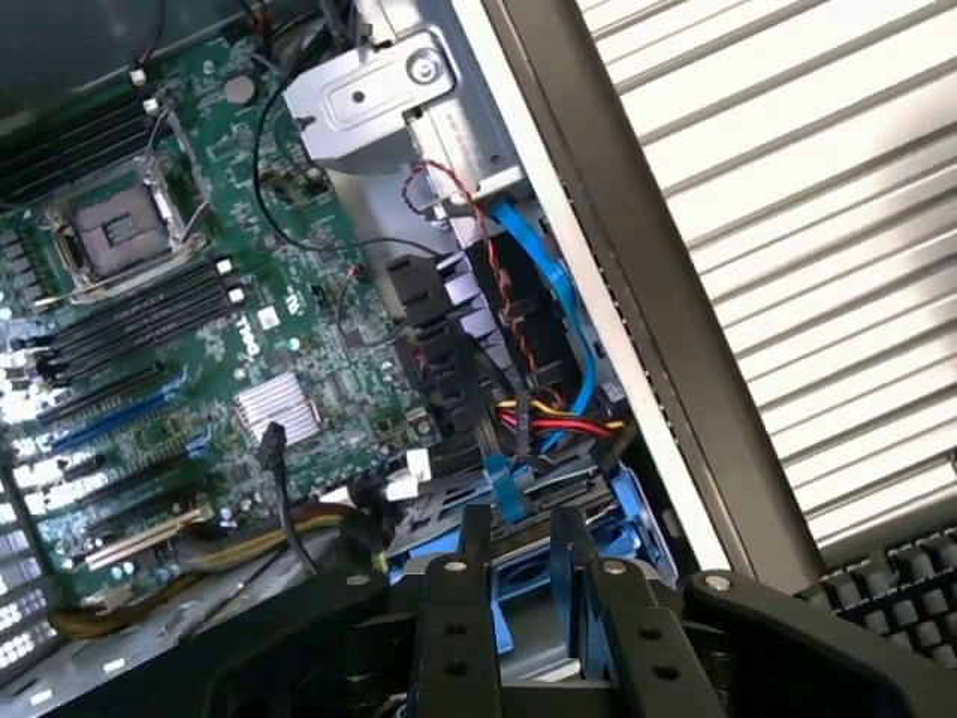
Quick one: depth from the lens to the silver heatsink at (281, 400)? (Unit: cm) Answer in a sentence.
Looking through the camera, the silver heatsink at (281, 400) is about 39.0 cm away.
